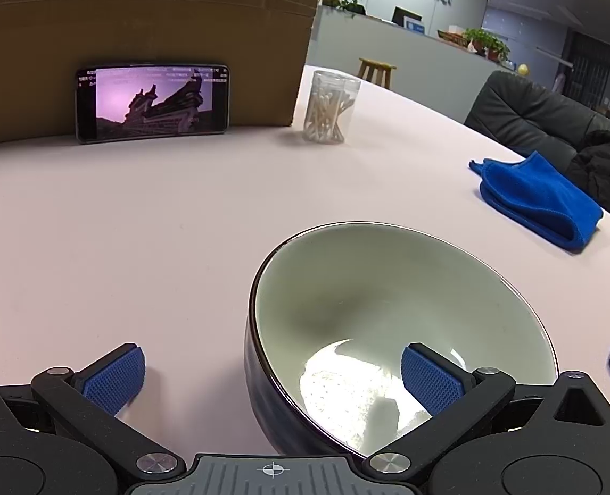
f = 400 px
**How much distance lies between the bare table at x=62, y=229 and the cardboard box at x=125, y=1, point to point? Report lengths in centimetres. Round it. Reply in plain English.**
Close to 25cm.

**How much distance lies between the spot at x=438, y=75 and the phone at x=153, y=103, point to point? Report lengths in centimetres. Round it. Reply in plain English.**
Close to 358cm.

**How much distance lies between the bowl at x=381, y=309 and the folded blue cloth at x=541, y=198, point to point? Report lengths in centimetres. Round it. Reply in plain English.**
Close to 37cm.

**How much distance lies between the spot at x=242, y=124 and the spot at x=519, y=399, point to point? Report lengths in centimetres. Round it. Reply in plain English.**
Close to 45cm.

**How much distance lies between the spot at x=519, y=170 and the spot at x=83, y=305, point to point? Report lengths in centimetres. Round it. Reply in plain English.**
Close to 54cm.

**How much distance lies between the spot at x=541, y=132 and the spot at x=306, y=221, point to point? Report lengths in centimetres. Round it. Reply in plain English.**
Close to 181cm.

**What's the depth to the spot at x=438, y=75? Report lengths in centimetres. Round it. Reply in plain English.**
Its depth is about 331cm.

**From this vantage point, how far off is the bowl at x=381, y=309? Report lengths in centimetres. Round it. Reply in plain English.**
Depth: 17cm.

